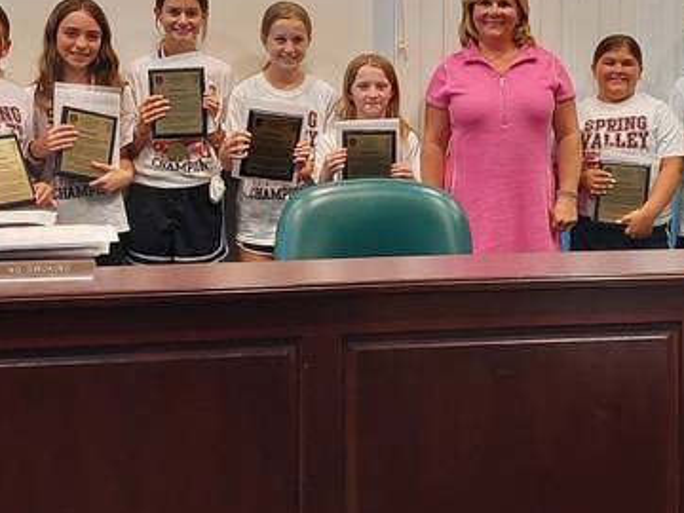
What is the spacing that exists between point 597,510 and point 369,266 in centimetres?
64

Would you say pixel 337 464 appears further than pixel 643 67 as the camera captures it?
No

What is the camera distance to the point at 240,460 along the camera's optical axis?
6.99ft

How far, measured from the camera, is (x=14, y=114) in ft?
12.6

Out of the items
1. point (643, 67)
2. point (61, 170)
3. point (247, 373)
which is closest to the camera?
point (247, 373)

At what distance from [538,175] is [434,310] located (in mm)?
1977

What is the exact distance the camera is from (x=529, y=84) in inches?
156

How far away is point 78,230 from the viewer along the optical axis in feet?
7.86

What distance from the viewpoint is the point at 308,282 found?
2126mm

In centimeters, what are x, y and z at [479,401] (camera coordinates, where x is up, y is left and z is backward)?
(-27, -25, -216)

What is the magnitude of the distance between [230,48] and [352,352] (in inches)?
106

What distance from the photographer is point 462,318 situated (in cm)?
215

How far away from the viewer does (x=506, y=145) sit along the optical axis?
3.98m

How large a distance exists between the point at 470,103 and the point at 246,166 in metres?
0.81

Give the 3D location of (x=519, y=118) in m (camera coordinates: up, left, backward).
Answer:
(0.47, -0.61, -3.96)

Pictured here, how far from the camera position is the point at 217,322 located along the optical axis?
2.11 m

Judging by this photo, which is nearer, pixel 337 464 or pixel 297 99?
pixel 337 464

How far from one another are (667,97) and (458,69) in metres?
1.11

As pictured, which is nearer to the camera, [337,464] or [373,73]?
[337,464]

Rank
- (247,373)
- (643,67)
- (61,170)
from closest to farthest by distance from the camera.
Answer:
1. (247,373)
2. (61,170)
3. (643,67)

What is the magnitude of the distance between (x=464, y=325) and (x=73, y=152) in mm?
2076

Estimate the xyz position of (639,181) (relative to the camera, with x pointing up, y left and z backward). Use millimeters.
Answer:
(268, -1065, -4104)

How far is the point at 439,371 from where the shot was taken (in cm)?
215
